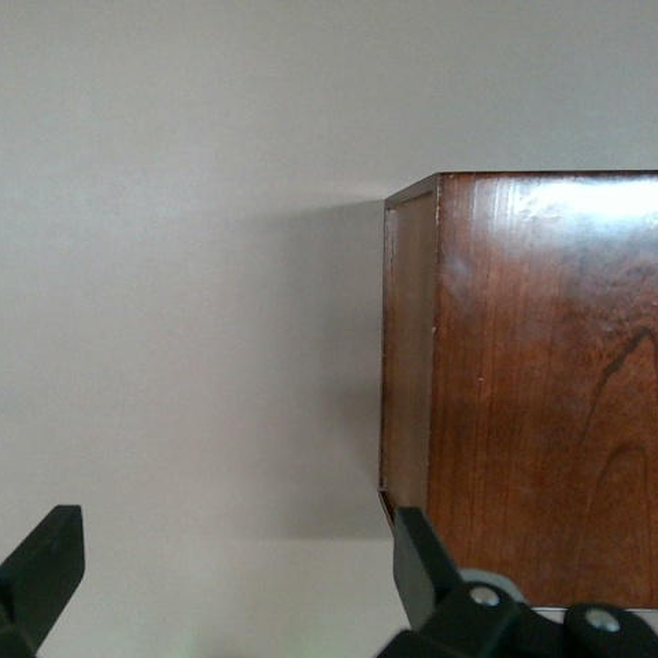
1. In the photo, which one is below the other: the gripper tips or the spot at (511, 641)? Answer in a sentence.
In the photo, the spot at (511, 641) is below the gripper tips.
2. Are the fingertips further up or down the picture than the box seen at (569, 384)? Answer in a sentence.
The fingertips are further down in the picture.
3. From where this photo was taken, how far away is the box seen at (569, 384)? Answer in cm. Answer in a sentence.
It's roughly 39.8 centimetres from the lens.
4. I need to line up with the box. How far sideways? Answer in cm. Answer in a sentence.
I'd say 23.4 centimetres to the right.
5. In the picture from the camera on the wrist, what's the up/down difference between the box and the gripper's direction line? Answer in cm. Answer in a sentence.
Offset is 0.4 centimetres up.
